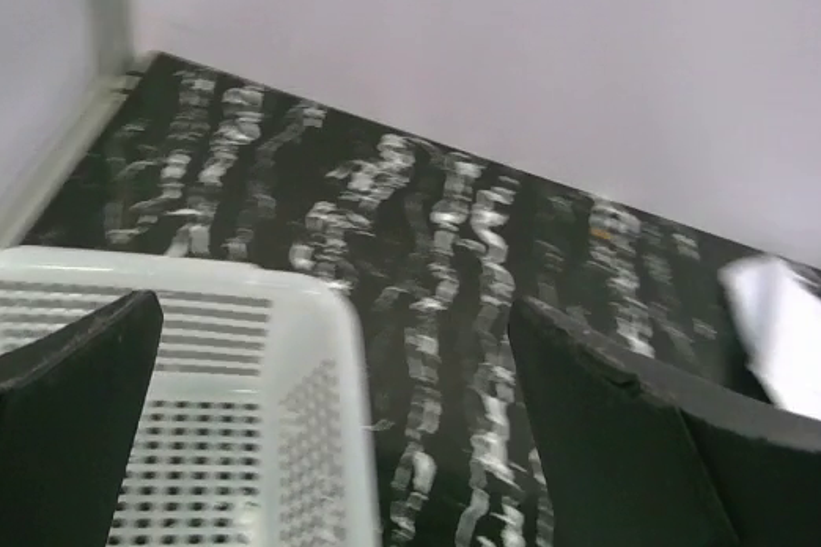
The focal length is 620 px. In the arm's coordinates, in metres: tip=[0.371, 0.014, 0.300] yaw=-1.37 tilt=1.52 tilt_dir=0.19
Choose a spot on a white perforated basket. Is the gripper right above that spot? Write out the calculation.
White perforated basket: at (247, 505)
Spot straight below the gripper: (241, 546)
Error right in the picture ~ 0.002 m
Error up in the picture ~ 0.024 m
Picture right, in the arm's axes = (cos(yaw), sin(yaw)) = (cos(-1.37), sin(-1.37)) = (0.199, -0.980)
Picture up, in the arm's axes = (-sin(yaw), cos(yaw)) = (0.980, 0.199)
Move = error right * picture right + error up * picture up = 0.002 * (0.199, -0.980) + 0.024 * (0.980, 0.199) = (0.024, 0.003) m
Target = tip + move = (0.371, 0.014) + (0.024, 0.003) = (0.395, 0.017) m
Length of the move = sqrt(0.024**2 + 0.003**2) = 0.024 m
Lined up (within 0.02 m)? 0.024 >= 0.02, so no
